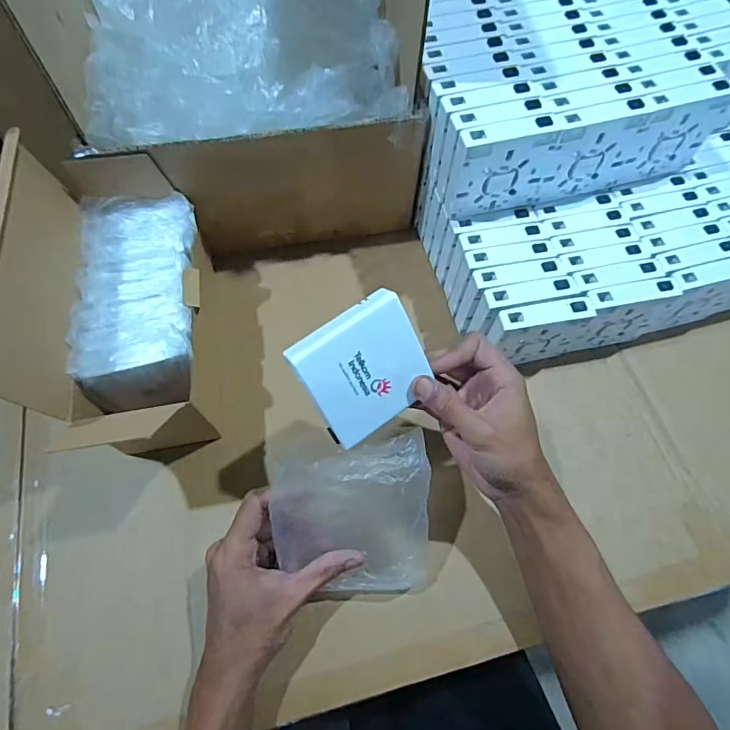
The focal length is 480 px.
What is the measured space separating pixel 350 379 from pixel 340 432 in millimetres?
40

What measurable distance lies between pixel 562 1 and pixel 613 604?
0.540 metres

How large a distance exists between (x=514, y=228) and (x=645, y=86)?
15.8cm

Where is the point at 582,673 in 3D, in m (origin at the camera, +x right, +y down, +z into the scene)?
(0.153, 0.217, 0.339)

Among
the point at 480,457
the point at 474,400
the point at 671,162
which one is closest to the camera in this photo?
the point at 480,457

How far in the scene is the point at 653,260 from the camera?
448 mm

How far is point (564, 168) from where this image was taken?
1.455ft

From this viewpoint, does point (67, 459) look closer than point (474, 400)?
No

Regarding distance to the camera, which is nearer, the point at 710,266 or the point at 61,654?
the point at 61,654

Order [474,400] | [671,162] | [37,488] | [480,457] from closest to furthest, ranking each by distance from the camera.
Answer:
[480,457] → [474,400] → [37,488] → [671,162]

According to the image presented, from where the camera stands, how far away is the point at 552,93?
41.6 cm

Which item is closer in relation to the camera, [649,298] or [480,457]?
[480,457]

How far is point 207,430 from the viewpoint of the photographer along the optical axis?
1.461ft

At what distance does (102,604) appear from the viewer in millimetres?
395

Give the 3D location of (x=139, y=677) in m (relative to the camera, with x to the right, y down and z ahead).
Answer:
(-0.176, 0.244, 0.376)

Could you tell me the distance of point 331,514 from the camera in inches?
14.29

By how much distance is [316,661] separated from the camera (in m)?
0.380

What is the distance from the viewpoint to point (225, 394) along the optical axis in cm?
47.4

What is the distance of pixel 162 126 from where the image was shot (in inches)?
16.46

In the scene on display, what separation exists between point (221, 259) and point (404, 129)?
237 millimetres

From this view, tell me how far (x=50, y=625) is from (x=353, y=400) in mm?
306

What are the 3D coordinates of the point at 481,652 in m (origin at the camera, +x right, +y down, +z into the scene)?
(0.092, 0.228, 0.383)
